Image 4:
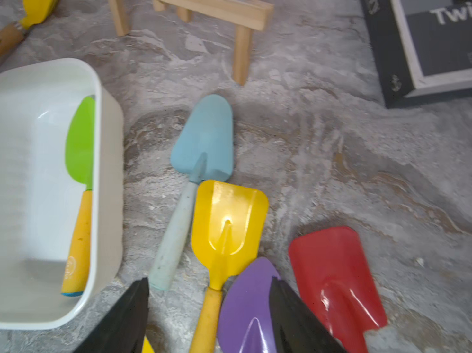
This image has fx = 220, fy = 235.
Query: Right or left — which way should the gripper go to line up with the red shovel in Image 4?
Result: right
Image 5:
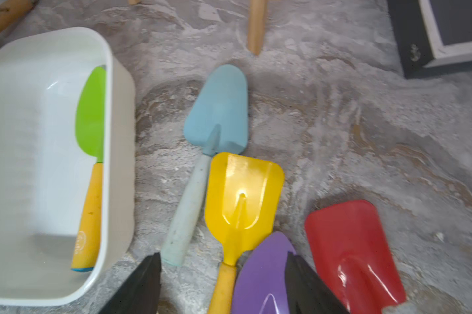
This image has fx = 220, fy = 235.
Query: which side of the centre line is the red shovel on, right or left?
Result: right
